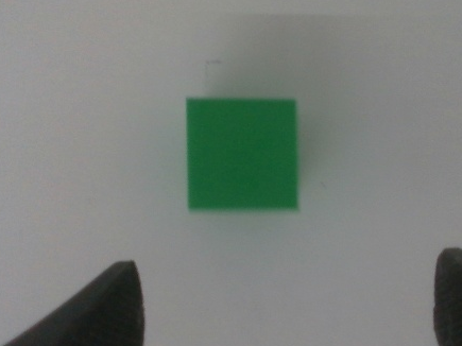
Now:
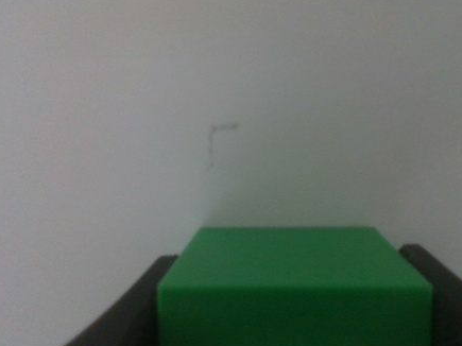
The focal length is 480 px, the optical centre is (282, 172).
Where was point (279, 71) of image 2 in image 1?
[237, 45]
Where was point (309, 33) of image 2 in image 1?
[253, 26]
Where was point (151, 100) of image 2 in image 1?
[171, 58]
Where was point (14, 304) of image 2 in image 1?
[95, 166]
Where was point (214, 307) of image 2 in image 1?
[204, 134]
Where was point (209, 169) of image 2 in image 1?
[201, 94]
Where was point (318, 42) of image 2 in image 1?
[257, 31]
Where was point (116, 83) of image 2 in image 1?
[154, 49]
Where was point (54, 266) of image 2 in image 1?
[119, 144]
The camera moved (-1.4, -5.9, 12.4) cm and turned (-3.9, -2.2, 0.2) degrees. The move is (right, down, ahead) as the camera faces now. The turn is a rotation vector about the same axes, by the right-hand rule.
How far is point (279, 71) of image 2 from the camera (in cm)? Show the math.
Match in image 1: (237, 45)
Lens distortion: small
With the camera's turn undone = (237, 45) rotated by (3.9, 2.2, -0.2) degrees = (254, 10)
Disparity in y = 10 − 71 = -61 px
Pixels from centre = 10 − 172 = -162 px
Depth = (focal length × move down − pixels from centre × move ahead) ÷ disparity = (480 × (-5.9) − (-162) × 12.4) ÷ (-61) = (-2832 − (-2008.8)) ÷ (-61) = -823.2 ÷ (-61) = 13.5 cm
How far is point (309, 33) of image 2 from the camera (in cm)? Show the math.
Match in image 1: (253, 26)
Lens distortion: small
With the camera's turn undone = (253, 26) rotated by (3.9, 2.2, -0.2) degrees = (270, -10)
Disparity in y = -10 − 33 = -43 px
Pixels from centre = -10 − 172 = -182 px
Depth = (focal length × move down − pixels from centre × move ahead) ÷ disparity = (480 × (-5.9) − (-182) × 12.4) ÷ (-43) = (-2832 − (-2256.8)) ÷ (-43) = -575.2 ÷ (-43) = 13.4 cm
